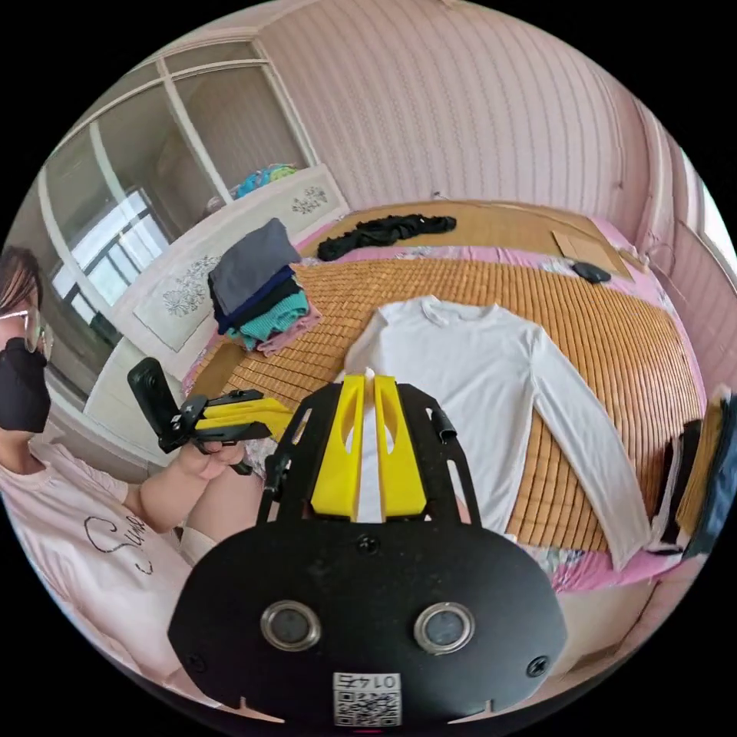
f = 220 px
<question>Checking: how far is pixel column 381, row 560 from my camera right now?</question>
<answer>Its depth is about 4.0 cm.</answer>
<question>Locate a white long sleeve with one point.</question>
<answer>column 468, row 361</answer>
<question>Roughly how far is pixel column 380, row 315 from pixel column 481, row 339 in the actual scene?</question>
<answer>About 30.9 cm apart.</answer>
